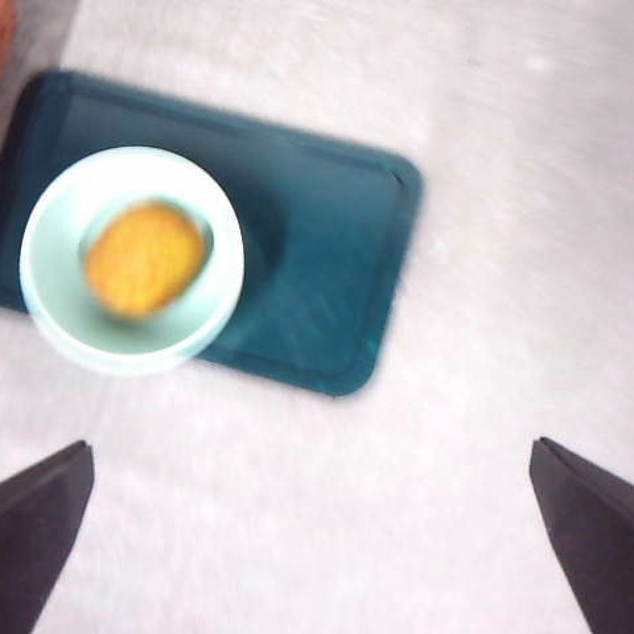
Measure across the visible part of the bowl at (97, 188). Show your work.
Actual size: about 12.0 cm
Edges: (20, 260), (243, 260)
Size in pixels = 243 - 20 = 223 px
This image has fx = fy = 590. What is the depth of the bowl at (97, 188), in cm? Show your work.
Depth = focal length * actual size / size in pixels = 590 * 12.0 / 223 = 31.7 cm
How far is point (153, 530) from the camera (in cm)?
37.5
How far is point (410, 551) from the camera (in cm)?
37.3
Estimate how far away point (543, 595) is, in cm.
37.0
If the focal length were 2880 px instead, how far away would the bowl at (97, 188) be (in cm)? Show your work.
Depth = focal length * actual size / size in pixels = 2880 * 12.0 / 223 = 155.0 cm
